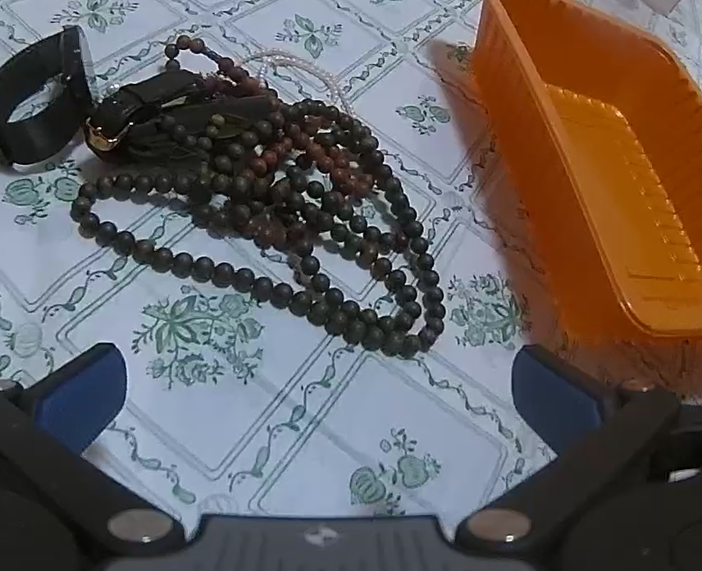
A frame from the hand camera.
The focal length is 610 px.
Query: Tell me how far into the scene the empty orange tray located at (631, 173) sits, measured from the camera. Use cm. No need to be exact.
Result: 40
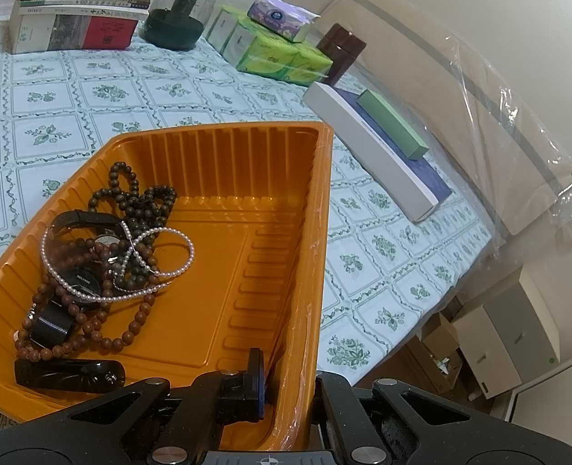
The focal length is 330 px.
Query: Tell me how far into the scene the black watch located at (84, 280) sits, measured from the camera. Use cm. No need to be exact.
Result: 20
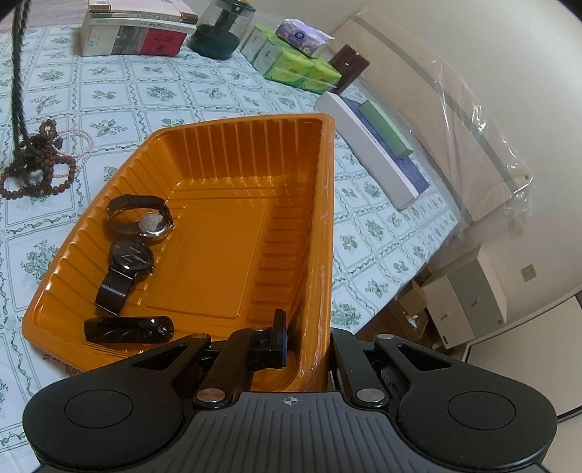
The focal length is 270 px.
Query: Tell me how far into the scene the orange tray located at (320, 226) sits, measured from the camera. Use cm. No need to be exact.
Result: 13
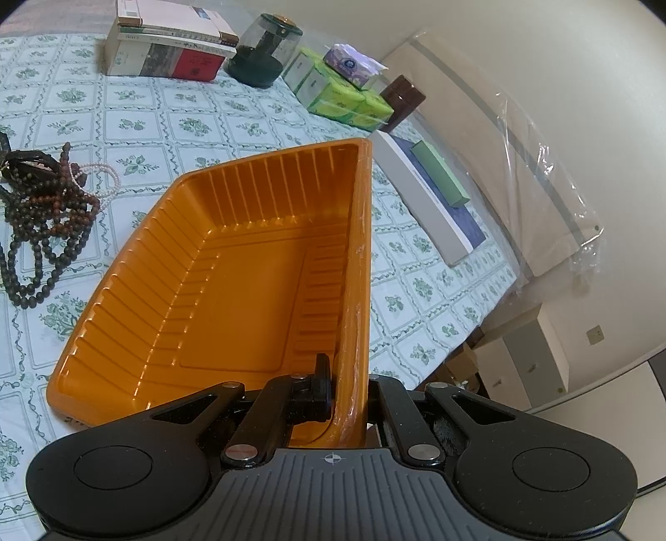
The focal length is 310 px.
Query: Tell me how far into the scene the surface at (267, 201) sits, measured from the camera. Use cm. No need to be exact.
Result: 27
